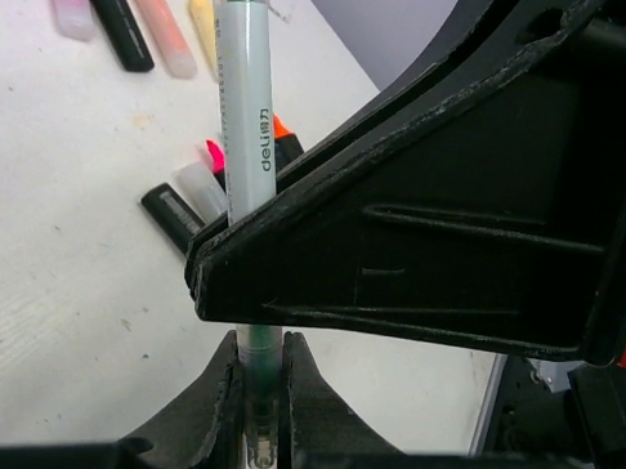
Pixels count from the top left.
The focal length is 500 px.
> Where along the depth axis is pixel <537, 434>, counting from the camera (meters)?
About 0.422 m from the camera.
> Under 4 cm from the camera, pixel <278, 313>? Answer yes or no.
no
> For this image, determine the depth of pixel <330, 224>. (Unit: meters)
Roughly 0.097 m.
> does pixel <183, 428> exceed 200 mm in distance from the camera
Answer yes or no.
no
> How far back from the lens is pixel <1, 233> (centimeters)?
Estimated at 25.4 cm.
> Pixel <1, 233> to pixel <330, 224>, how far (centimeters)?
approx 22.6 cm
